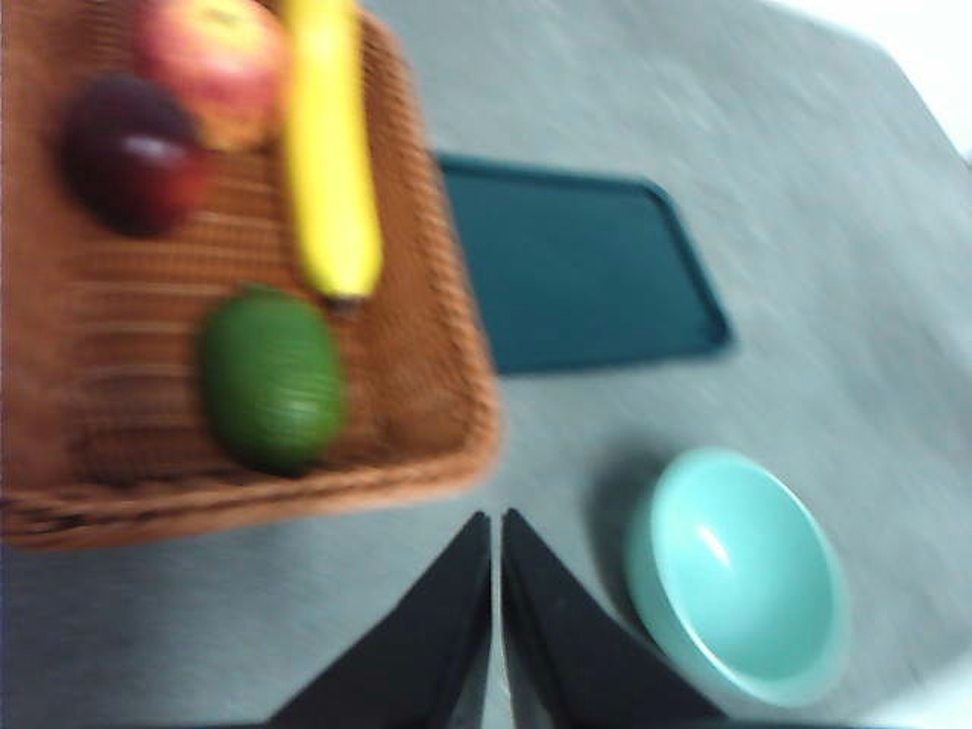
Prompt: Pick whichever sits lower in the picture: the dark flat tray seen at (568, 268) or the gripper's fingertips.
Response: the gripper's fingertips

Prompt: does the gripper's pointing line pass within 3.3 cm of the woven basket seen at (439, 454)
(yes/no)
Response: no

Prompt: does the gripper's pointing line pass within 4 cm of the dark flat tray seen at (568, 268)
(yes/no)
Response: no

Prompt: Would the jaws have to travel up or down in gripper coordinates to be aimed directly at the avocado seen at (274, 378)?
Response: down

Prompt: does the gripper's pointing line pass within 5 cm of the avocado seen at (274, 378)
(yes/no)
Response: no

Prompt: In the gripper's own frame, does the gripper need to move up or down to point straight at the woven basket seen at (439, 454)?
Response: down

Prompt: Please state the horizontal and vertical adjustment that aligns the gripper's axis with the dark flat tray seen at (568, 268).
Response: right 4.8 cm, down 3.2 cm

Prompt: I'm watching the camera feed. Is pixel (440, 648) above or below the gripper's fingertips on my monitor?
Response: below

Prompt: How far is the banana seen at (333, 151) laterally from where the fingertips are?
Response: left 8.5 cm

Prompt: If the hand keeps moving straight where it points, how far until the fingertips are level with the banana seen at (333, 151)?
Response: 26.4 cm

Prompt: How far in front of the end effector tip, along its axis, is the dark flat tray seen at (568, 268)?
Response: 36.3 cm

